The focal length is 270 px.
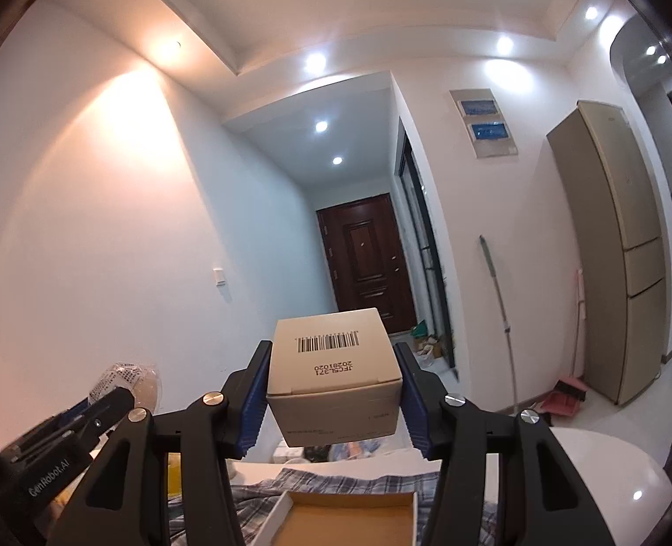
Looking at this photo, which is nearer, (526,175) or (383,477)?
(383,477)

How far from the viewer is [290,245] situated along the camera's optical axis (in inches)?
107.57

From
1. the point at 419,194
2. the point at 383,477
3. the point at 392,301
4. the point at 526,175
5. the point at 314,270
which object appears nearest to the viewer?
the point at 383,477

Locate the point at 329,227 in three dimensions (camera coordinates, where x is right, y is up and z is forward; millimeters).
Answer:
(-101, 728, 4290)

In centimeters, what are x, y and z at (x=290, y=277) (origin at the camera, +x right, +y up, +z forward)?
(-43.0, -4.3, 253.5)

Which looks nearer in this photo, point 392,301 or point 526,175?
point 526,175

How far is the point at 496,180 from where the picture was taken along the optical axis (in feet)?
4.358

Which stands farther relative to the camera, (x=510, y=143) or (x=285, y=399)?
(x=510, y=143)

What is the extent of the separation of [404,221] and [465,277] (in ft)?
7.586

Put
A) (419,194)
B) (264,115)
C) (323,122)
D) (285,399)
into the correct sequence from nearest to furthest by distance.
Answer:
1. (285,399)
2. (264,115)
3. (323,122)
4. (419,194)

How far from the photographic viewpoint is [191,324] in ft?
3.527

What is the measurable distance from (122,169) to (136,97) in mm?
420

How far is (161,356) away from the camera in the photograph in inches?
33.24

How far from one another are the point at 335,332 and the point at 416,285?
147.81 inches

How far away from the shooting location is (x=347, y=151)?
9.416ft

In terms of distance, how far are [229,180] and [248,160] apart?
486 millimetres

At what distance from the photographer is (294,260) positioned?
9.087 feet

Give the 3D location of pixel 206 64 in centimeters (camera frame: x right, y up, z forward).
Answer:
(-72.6, 119.1, 104.7)

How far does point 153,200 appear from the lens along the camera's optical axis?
94.1 cm

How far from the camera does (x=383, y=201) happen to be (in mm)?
4140

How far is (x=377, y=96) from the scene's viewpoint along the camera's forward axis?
1.767m

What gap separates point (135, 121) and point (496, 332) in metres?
2.153

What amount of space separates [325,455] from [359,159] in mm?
3097
